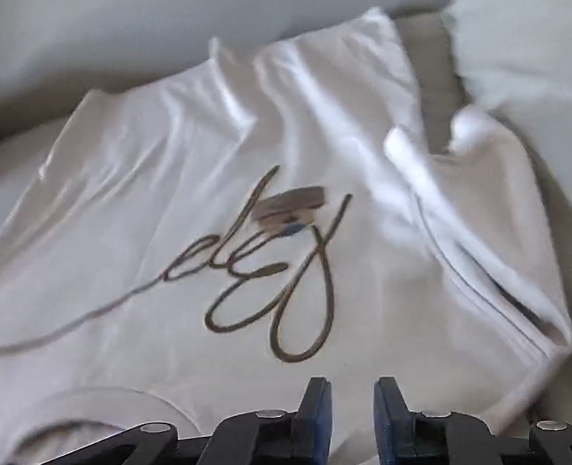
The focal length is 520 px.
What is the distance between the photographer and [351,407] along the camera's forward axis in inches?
7.93

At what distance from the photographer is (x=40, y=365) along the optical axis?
0.948 feet

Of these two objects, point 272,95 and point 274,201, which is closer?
point 274,201

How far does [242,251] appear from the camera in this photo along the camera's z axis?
31.6 cm

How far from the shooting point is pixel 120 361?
26.6 cm

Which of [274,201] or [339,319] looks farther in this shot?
[274,201]

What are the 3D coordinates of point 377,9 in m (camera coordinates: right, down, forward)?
(0.101, -0.266, 0.579)

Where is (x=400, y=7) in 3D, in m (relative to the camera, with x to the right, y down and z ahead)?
(0.129, -0.270, 0.576)

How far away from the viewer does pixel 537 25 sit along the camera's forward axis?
14.10 inches

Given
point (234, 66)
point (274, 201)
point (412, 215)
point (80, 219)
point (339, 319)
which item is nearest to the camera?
point (339, 319)

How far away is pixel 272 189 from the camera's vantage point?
36.6cm

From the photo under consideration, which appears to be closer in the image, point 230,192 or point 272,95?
point 230,192

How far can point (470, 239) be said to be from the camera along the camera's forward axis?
0.24 m

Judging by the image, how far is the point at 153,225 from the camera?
38.4cm

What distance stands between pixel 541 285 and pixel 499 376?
0.149 ft

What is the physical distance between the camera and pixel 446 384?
0.20m

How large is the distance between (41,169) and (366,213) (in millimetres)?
402

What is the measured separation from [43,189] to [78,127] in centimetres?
11.8

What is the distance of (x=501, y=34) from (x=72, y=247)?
1.288ft

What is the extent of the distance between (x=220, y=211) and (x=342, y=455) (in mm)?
216

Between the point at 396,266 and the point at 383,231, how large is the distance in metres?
0.03

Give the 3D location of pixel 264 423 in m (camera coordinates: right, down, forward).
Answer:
(-0.004, 0.035, 0.093)

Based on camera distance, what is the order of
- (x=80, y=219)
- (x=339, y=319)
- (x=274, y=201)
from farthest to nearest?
(x=80, y=219) → (x=274, y=201) → (x=339, y=319)
